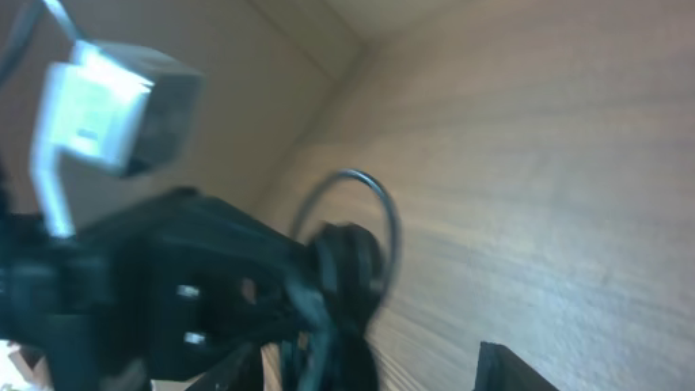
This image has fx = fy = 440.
What distance separates pixel (420, 26) from the camera, in centimeters? Answer in JSON.
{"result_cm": 77.2}
Tell me how far into the scene pixel (649, 259) sits, measured from the camera. (in centimeters) Answer in JSON.
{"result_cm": 26.0}
I want to know how far pixel (357, 98) is from pixel (59, 170). (in centimeters) Answer in JSON.
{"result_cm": 67.2}
What distance is there between pixel (392, 360) and pixel (649, 259), in centimeters? Answer in JSON.
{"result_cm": 21.5}
Along the viewing direction, how far away is pixel (8, 308), in centimeters? Answer in JSON.
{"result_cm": 17.0}
Distance of pixel (660, 175) relative to pixel (420, 26), in centimeters? Answer in JSON.
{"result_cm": 57.1}
which one closer to camera, pixel (59, 170) or pixel (660, 175)? Answer in JSON.
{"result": "pixel (59, 170)"}
What distance is pixel (392, 360) from the camera at, in centimeters? Answer in JSON.
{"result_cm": 37.7}
